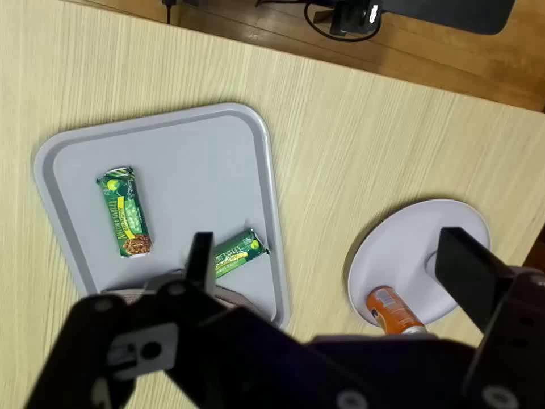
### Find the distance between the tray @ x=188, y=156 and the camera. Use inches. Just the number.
21.8

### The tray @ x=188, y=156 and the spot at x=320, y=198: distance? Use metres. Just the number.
0.212

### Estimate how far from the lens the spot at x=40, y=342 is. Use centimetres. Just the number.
62.0

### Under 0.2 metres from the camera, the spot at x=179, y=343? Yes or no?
yes

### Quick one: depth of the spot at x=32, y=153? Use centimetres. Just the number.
50.4

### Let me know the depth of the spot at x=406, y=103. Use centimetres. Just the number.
60.7

